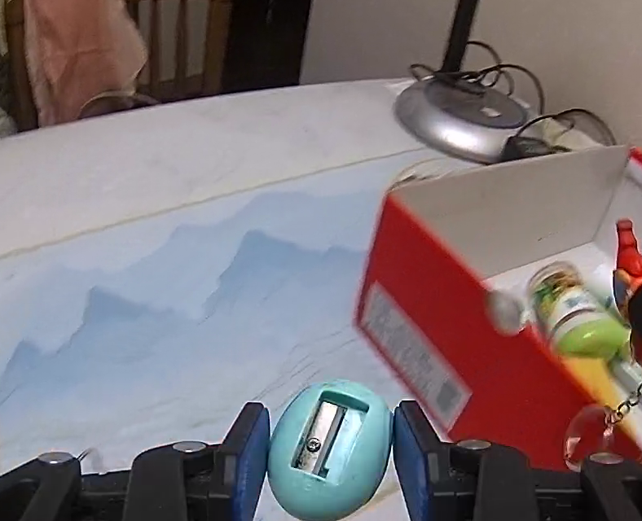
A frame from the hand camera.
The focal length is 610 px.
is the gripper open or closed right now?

it's closed around a teal pencil sharpener.

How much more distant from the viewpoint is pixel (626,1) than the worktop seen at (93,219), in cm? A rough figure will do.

Estimated 21cm.

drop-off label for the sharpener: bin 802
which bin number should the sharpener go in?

it should go in bin 802.

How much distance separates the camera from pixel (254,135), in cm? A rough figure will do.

Maybe 61cm.

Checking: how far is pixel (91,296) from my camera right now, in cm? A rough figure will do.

I'd estimate 41cm.

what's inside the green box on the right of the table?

the box is actually red, and it holds a small jar with a green end, a red figure and some other small items.

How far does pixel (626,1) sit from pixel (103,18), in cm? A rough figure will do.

It comes to 89cm.

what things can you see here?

there's a teal pencil sharpener in the gripper, a red box with a small jar and other bits in it, a round silver stand with black cables, a table with a blue mountain pattern, and a pink cloth on a chair.

